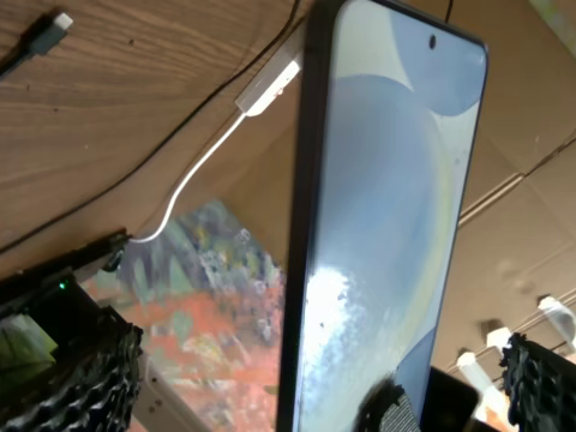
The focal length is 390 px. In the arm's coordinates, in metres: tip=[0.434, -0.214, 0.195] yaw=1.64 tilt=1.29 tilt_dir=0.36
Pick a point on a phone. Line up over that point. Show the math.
Phone: pixel (395, 67)
Going straight down, the gripper lands at: (324, 353)
Error right in the picture ≈ 0.057 m
Error up in the picture ≈ 0.005 m
Picture right, in the arm's axes = (cos(yaw), sin(yaw)) = (cos(1.64), sin(1.64)) = (-0.069, 0.998)
Picture up, in the arm's axes = (-sin(yaw), cos(yaw)) = (-0.998, -0.069)
Move = error right × picture right + error up × picture up = 0.057 × (-0.069, 0.998) + 0.005 × (-0.998, -0.069) = (-0.009, 0.057) m
New position = tip + move = (0.434, -0.214) + (-0.009, 0.057) = (0.425, -0.157) m
Length of the move = √((-0.009)² + 0.057²) = 0.058 m
Lined up already (within 0.02 m)? 0.058 ≥ 0.02, so no
